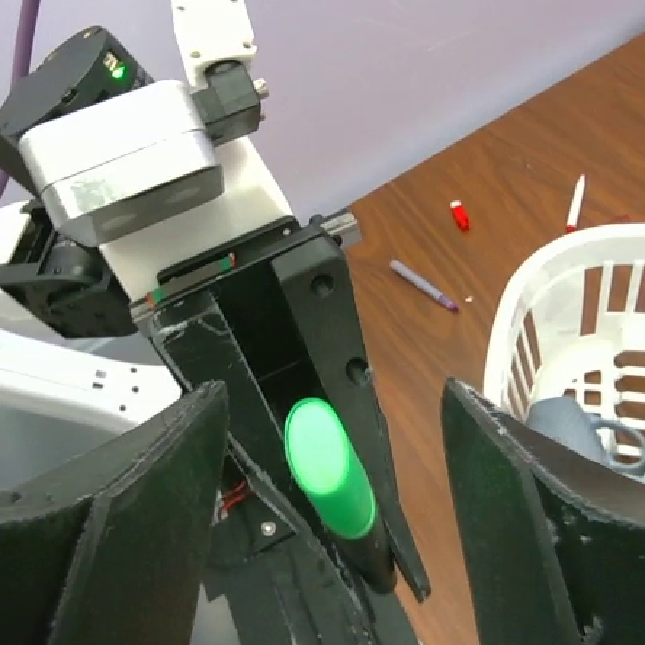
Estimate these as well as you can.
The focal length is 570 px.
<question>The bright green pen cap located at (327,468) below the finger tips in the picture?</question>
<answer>Yes.</answer>
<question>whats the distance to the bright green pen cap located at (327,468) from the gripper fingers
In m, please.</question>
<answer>0.023 meters.</answer>
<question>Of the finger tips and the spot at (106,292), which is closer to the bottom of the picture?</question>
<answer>The finger tips.</answer>
